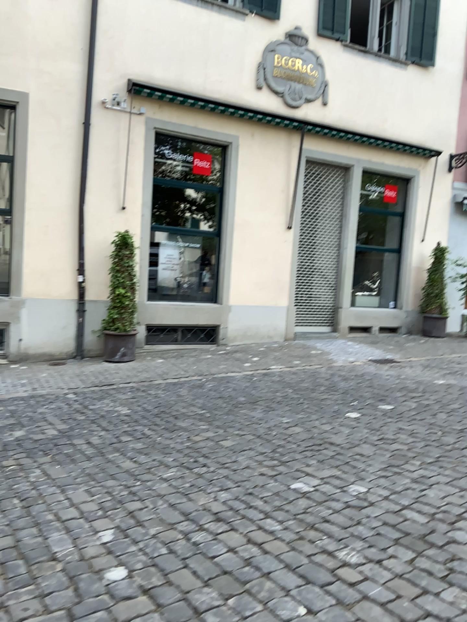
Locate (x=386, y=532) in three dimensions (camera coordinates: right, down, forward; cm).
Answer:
(81, 119, 274)

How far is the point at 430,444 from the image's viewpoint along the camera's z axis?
4191 mm

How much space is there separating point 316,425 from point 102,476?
2.05 metres

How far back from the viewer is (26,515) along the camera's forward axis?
3029 millimetres

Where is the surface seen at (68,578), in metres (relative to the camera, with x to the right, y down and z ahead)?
(-0.77, 1.24, 2.37)

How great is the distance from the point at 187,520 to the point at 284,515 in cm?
56

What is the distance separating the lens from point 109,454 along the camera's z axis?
13.4ft

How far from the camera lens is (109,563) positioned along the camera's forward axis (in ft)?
8.14

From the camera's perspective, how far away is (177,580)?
2328mm

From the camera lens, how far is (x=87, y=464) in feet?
12.7

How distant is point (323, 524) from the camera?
2832 millimetres

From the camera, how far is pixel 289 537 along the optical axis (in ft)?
8.87

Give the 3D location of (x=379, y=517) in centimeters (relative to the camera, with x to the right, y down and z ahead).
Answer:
(82, 118, 291)

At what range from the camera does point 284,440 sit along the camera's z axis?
4.37 m
